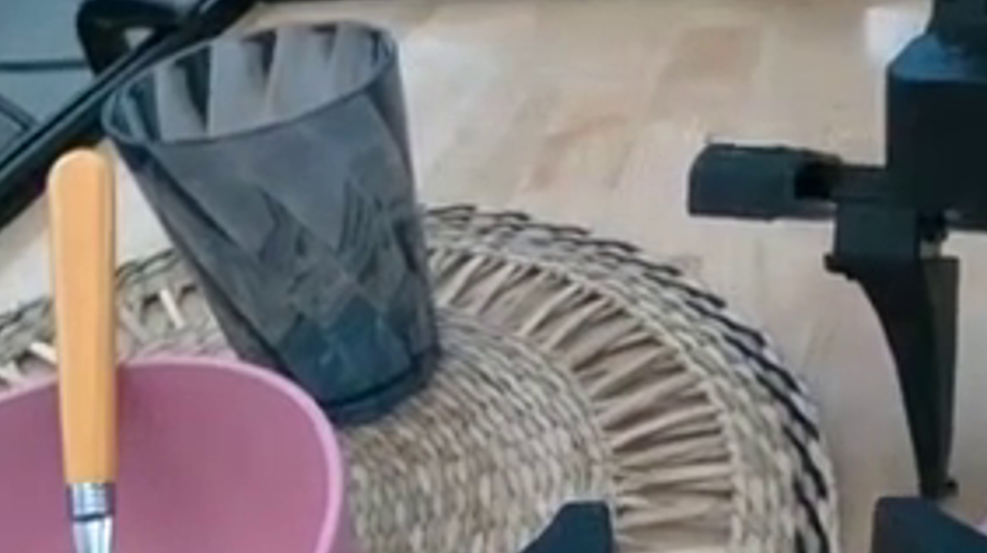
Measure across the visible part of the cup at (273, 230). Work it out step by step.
Physical size ≈ 7.4 cm
Opposite edges: (176, 245), (418, 209)
Size in pixels = √((418 - 176)² + (245 - 209)²) = 245 px
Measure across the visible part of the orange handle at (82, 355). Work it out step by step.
Physical size ≈ 9.2 cm
Opposite edges: (82, 152), (82, 481)
Size in pixels = 481 - 152 = 329 px
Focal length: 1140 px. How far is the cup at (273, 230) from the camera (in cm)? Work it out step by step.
Depth = focal length · physical size / size in pixels = 1140 · 7.4 / 245 = 34.4 cm
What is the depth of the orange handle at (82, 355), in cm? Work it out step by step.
Depth = focal length · physical size / size in pixels = 1140 · 9.2 / 329 = 31.9 cm
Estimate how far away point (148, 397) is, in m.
0.30
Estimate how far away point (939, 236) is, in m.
0.31
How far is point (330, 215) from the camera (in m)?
0.34
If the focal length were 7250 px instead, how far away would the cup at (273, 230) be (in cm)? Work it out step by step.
Depth = focal length · physical size / size in pixels = 7250 · 7.4 / 245 = 219.0 cm
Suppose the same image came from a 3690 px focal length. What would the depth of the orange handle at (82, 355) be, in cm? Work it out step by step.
Depth = focal length · physical size / size in pixels = 3690 · 9.2 / 329 = 103.2 cm
